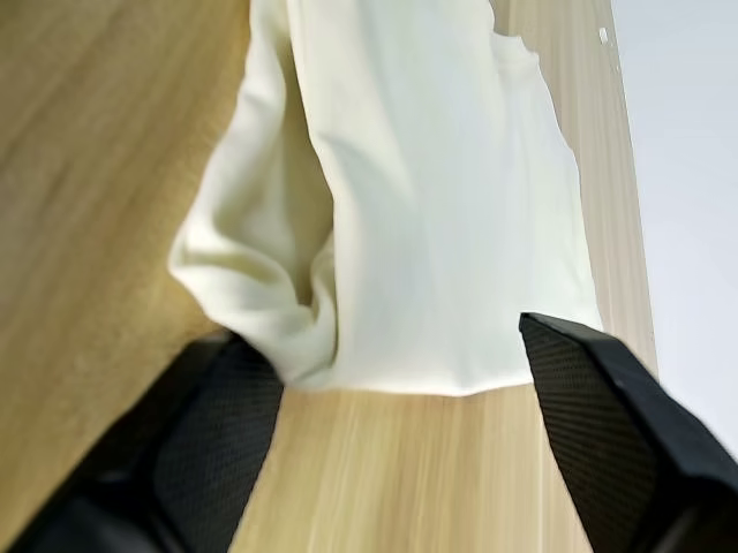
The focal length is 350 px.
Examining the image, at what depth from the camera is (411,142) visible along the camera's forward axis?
0.543ft

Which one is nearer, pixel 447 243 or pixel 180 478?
pixel 180 478

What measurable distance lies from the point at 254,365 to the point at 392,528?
0.111 metres

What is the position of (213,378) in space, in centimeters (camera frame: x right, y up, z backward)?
(-2.9, -1.5, -6.3)

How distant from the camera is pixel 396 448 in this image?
0.504ft

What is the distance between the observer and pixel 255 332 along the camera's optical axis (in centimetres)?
8.1

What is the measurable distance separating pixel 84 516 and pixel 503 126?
0.911 ft

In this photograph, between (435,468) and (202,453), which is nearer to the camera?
(202,453)

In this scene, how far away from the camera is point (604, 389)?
0.062 m

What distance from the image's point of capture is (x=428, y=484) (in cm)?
16.4

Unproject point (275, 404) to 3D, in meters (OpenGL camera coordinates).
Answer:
(-0.023, -0.025, -0.082)

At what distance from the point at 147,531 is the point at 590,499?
7.6 cm

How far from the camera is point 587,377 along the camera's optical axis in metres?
0.067

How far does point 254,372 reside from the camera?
7.4cm

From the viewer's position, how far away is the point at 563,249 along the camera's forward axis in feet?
0.955

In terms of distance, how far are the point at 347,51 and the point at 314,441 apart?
146mm

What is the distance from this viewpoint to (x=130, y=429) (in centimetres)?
5.3

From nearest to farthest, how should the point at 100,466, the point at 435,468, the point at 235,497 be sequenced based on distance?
1. the point at 100,466
2. the point at 235,497
3. the point at 435,468

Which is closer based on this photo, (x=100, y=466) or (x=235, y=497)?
(x=100, y=466)

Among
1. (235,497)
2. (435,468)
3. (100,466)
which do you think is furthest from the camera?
(435,468)

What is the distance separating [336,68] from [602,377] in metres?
0.129

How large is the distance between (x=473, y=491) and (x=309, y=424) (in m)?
0.114

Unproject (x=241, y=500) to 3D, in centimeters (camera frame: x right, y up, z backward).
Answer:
(-2.6, -4.0, -7.0)
